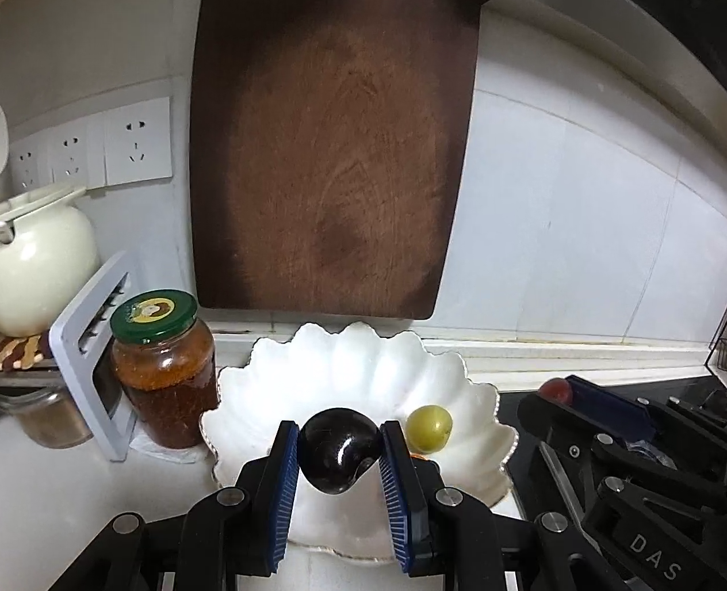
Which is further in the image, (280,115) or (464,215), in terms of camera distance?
(464,215)

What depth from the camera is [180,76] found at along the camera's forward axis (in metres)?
0.277

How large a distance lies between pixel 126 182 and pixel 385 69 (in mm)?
293

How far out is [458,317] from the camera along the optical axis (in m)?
0.453

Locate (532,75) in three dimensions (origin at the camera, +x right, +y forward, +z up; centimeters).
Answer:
(19.4, 31.2, 25.6)

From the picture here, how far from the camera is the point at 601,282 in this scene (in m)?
0.453

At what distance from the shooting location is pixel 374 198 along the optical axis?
0.340 meters

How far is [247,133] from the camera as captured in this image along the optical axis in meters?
0.296

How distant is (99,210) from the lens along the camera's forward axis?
325 millimetres

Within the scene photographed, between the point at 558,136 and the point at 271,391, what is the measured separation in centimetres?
44.6

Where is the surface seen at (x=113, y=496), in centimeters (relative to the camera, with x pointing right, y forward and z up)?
(-23.9, 23.5, -18.6)

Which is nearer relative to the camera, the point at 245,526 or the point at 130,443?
the point at 245,526

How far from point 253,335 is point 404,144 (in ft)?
0.935

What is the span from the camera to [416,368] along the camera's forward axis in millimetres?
410

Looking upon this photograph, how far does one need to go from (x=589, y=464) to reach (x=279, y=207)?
1.055ft

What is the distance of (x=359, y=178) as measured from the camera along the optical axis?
1.082 feet

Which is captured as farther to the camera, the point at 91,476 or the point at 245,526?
the point at 91,476

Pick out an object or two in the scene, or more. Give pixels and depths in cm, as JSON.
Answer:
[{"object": "green-lidded jar", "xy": [164, 369], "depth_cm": 25.7}, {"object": "green fruit", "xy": [429, 422], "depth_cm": 32.0}, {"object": "glossy dark purple plum", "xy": [339, 456], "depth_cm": 10.2}, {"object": "white scalloped bowl", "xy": [481, 410], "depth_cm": 34.1}, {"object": "brown cutting board", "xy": [331, 145], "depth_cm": 31.1}, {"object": "white rack", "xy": [90, 352], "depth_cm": 23.4}]
